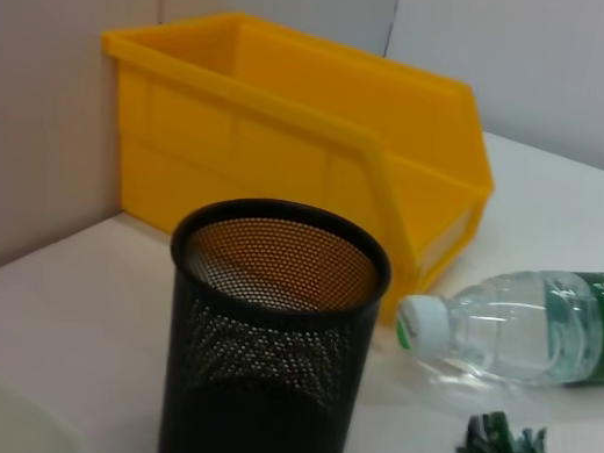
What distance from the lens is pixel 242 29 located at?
0.519m

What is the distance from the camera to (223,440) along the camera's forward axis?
0.259 meters

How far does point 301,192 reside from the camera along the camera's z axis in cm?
39.0

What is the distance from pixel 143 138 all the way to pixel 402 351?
204mm

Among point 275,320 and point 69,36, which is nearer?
point 275,320

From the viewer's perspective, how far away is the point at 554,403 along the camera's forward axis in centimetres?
37.8

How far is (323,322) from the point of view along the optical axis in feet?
0.779

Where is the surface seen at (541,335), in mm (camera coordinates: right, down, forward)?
(122, 55, 360)

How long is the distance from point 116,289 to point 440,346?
0.602 feet

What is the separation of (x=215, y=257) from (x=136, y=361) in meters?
0.091

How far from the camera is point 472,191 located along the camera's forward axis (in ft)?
1.514

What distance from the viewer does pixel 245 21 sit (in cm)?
51.8

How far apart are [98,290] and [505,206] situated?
35.9 centimetres

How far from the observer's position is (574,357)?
36.1cm

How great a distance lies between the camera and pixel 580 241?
568 millimetres

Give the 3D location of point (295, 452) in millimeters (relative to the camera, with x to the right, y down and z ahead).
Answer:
(-2, 84, 264)

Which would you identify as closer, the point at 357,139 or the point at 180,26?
the point at 357,139

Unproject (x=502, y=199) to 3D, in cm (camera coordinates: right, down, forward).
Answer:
(17.6, -2.4, 62.1)

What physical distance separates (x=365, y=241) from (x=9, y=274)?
222 mm

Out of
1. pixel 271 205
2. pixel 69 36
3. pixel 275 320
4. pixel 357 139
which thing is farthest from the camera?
pixel 69 36

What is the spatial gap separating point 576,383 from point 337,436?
0.598 feet

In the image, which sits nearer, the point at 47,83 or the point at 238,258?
the point at 238,258

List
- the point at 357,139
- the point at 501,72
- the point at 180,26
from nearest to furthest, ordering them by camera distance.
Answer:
1. the point at 357,139
2. the point at 180,26
3. the point at 501,72
